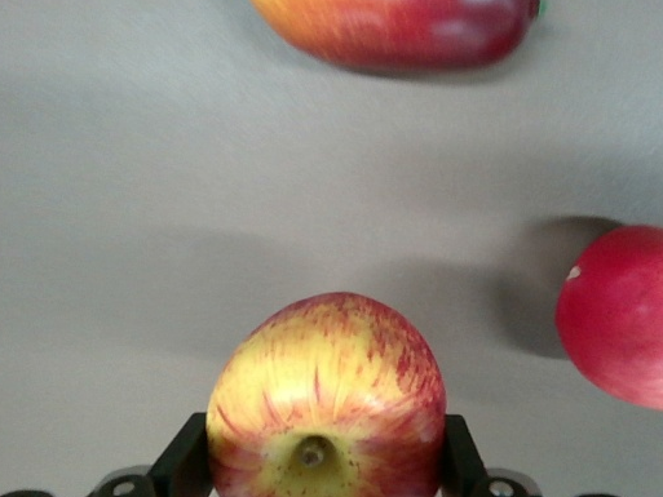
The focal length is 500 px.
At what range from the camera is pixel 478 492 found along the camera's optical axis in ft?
0.354

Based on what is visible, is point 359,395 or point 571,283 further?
point 571,283

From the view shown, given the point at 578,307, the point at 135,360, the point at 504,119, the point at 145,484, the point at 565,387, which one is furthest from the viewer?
the point at 135,360

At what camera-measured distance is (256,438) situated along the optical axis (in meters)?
0.129

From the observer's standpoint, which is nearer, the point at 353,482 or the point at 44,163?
the point at 353,482

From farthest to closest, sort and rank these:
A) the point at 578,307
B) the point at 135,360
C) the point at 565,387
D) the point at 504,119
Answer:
the point at 135,360, the point at 565,387, the point at 504,119, the point at 578,307

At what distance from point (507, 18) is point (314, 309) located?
0.131 m

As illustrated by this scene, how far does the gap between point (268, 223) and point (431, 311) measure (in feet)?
0.319

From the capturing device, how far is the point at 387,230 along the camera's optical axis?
25.5cm

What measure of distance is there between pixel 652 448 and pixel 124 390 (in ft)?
0.996

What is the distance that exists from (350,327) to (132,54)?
194 mm

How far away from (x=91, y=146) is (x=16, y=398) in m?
0.168

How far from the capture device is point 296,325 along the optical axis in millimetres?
139

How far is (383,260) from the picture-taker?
0.260 m

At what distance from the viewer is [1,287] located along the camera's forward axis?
29.5 centimetres

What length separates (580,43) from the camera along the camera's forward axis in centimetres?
22.2

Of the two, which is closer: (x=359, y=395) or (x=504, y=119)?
(x=359, y=395)

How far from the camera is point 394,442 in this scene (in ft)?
0.415

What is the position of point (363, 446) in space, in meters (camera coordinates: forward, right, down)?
(0.126, 0.008, 0.051)

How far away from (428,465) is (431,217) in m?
0.142

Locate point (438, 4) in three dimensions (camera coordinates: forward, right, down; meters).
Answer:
(0.180, 0.039, -0.088)

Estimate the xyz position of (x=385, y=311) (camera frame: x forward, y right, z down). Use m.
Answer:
(0.150, 0.017, 0.019)

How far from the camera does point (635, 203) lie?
234mm
